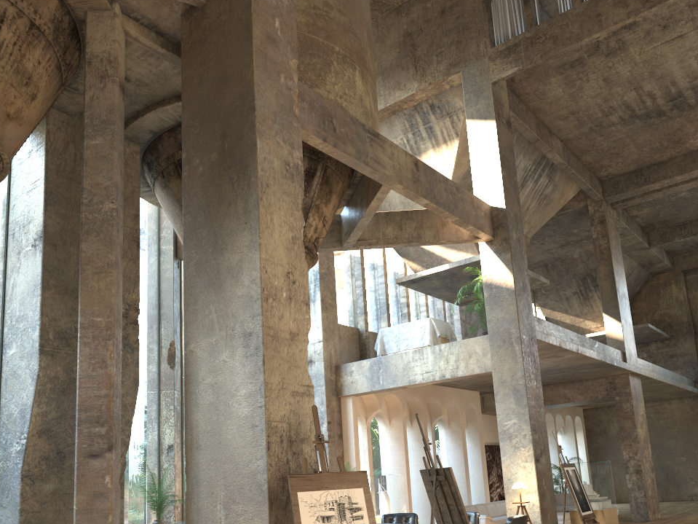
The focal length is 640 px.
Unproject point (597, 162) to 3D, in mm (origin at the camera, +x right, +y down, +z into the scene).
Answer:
(6597, -2588, 17562)

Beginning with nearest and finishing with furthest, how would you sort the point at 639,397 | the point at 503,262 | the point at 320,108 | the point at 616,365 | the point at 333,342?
the point at 320,108, the point at 503,262, the point at 333,342, the point at 616,365, the point at 639,397

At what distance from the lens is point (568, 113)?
49.9 ft

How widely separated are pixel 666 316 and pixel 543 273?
5.67 meters

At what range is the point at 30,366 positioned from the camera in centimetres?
750

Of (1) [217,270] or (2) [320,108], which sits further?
(2) [320,108]

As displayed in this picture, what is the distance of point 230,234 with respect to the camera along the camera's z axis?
5986 millimetres

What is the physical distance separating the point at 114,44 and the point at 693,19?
1055 cm

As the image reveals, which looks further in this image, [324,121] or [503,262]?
[503,262]

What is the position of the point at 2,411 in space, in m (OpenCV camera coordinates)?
(-4.29, 1.84, 7.74)

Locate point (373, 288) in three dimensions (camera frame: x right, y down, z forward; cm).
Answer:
(207, 234, 5532)

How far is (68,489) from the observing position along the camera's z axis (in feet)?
24.7

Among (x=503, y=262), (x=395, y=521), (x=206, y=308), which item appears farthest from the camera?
(x=503, y=262)

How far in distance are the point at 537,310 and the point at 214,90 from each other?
68.2ft

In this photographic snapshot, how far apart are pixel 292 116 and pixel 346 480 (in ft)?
11.7

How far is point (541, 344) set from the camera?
12.3 meters

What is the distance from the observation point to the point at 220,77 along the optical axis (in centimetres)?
658

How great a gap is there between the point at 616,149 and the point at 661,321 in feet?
36.6

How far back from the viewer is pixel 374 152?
9.35 meters

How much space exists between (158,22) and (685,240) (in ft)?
65.7

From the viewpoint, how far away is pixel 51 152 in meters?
8.33

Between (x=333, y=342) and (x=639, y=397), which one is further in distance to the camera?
(x=639, y=397)

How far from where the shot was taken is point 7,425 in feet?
24.9
